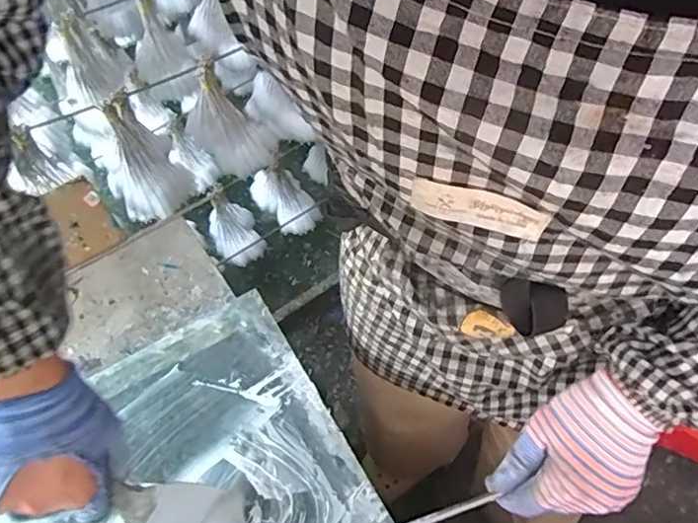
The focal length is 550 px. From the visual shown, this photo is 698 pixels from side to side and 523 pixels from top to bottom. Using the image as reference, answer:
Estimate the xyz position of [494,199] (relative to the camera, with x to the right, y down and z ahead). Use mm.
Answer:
(68, -29, 255)

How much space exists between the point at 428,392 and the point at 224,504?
254 mm

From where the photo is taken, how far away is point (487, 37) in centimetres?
18.7

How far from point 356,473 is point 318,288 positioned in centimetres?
84.0

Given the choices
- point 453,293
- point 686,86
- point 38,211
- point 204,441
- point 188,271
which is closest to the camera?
point 686,86

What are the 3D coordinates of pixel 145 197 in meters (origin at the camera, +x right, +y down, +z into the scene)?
(-0.328, -0.103, 0.876)

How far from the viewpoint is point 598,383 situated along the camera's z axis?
421mm

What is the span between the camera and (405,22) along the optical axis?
0.608 ft

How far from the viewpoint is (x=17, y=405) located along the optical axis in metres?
0.36

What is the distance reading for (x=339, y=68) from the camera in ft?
0.70

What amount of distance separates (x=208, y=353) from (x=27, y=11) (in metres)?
0.41

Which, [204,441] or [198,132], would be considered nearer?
[204,441]

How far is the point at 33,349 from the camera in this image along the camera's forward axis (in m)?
0.35

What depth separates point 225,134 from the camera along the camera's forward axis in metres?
0.94

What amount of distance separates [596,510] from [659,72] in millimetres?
338

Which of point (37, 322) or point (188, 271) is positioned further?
point (188, 271)

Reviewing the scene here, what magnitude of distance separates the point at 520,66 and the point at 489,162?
0.126ft

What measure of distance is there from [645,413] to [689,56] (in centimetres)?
30.1

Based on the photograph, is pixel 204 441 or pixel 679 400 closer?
pixel 679 400

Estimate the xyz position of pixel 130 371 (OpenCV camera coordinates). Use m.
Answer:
(-0.242, 0.121, 0.614)

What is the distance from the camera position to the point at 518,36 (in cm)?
18.5

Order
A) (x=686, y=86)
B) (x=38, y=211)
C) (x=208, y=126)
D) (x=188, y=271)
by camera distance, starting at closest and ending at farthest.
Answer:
1. (x=686, y=86)
2. (x=38, y=211)
3. (x=188, y=271)
4. (x=208, y=126)

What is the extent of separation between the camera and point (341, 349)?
135.0cm
